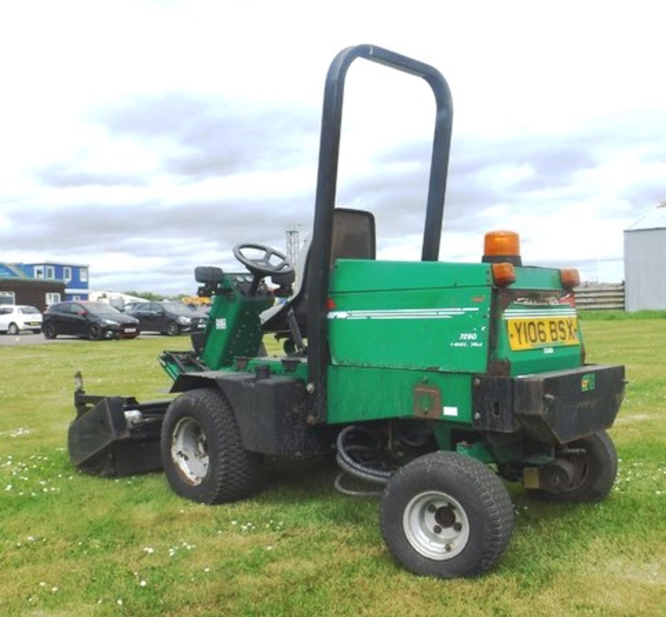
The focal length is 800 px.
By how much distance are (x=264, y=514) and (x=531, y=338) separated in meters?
2.01

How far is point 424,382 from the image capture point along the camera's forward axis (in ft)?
14.0

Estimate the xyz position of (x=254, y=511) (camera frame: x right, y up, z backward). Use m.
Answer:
(-0.50, -1.28, -5.06)

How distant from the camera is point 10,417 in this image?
9383 mm

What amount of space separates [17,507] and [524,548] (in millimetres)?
3304

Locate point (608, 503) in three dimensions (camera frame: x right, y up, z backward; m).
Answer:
(1.73, -1.23, -5.04)

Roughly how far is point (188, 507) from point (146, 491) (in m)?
0.58

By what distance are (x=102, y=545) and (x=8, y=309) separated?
32.2 metres

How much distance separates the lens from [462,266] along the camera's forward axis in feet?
13.5

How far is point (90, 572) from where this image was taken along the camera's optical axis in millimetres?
4125

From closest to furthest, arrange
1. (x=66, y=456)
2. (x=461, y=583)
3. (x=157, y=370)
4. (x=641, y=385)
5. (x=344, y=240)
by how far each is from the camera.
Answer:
(x=461, y=583), (x=344, y=240), (x=66, y=456), (x=641, y=385), (x=157, y=370)

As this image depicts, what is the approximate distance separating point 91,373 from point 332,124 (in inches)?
454

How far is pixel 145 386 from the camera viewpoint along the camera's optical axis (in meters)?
12.2

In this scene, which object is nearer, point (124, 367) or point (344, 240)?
point (344, 240)

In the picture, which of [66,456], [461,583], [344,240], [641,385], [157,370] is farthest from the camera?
[157,370]

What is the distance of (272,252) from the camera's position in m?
5.93

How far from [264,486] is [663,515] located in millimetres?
2587

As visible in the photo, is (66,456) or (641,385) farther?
(641,385)

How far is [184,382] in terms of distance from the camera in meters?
5.68

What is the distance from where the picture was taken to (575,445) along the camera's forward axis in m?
5.03

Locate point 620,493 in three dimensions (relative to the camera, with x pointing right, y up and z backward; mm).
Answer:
(1882, -1215, -5254)

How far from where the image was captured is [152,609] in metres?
3.65
